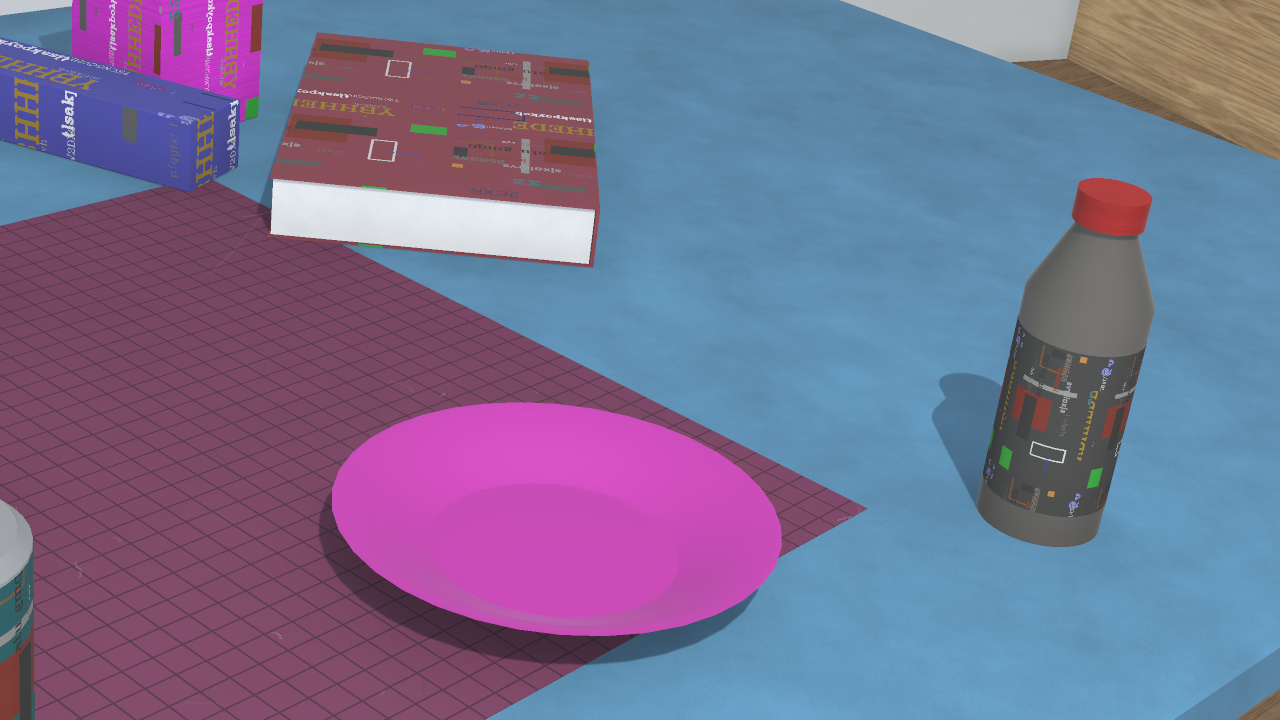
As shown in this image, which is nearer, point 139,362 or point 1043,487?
point 1043,487

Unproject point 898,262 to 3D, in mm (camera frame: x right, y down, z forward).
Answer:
(144, -54, 1126)

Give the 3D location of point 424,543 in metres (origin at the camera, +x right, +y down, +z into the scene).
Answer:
(-0.084, 0.072, 0.792)

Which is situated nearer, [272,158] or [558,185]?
[558,185]

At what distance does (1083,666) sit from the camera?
30.70 inches

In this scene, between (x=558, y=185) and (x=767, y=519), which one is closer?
(x=767, y=519)

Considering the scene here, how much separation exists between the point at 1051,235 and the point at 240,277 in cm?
48.1

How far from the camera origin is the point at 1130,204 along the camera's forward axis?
807 mm

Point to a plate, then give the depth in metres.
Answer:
[556, 519], 0.822 metres

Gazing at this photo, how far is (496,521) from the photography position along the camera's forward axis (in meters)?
0.815

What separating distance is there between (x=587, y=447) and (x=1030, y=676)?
0.211 metres

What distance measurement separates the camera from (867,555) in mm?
835

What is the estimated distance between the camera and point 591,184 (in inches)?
42.58

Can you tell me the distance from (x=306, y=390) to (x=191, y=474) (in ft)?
0.299

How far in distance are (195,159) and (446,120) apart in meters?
0.144

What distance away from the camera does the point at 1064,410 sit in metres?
0.833

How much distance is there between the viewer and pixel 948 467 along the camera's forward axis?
2.998 ft

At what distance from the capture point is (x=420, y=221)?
1.053m
